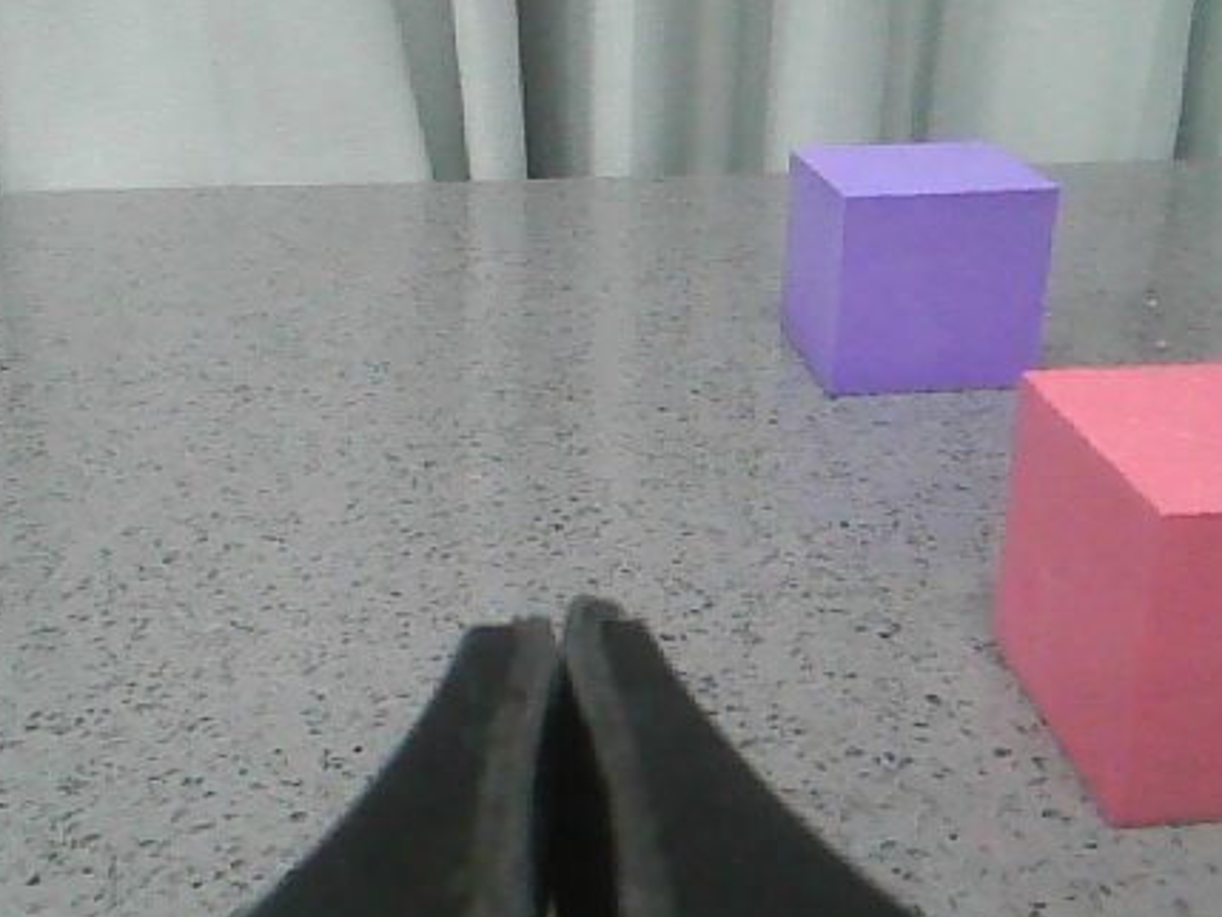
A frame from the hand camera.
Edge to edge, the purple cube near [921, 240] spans 0.08 metres.
